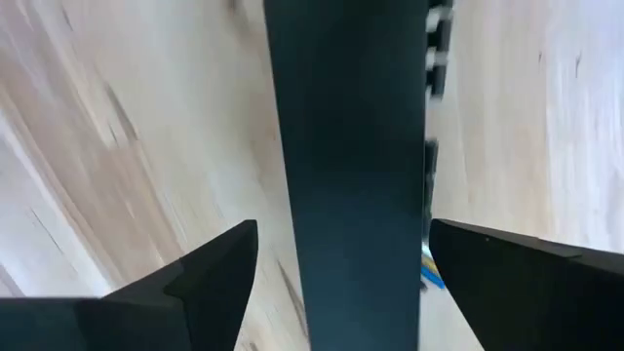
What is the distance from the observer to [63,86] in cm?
14.8

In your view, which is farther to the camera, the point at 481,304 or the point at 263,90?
the point at 263,90

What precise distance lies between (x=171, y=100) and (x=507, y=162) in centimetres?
17.7

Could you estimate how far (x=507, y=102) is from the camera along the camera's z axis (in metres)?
0.158

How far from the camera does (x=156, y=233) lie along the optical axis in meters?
0.177

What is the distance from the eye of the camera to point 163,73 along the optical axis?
148 millimetres

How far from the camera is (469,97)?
0.157 metres

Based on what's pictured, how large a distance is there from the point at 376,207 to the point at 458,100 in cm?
8.4

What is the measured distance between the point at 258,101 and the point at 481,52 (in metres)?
0.109

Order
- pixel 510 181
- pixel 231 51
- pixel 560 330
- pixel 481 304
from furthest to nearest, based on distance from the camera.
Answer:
pixel 510 181
pixel 231 51
pixel 481 304
pixel 560 330

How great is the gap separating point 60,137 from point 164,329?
0.507 ft

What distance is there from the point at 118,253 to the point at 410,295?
0.161m

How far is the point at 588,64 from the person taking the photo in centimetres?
15.3

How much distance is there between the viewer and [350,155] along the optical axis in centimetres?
10.6

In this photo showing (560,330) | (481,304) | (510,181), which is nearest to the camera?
(560,330)

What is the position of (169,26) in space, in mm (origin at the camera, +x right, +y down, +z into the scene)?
(-65, -68, 141)

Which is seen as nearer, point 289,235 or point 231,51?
point 231,51

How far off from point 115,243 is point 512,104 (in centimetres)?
22.7

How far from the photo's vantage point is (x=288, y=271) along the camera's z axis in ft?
0.620

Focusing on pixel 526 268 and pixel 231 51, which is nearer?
pixel 526 268

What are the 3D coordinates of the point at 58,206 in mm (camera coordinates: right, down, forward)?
(-138, 15, 169)

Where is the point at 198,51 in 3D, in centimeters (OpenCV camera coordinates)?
(-5.3, -5.8, 14.5)

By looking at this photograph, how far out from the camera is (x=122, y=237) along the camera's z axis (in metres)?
0.177
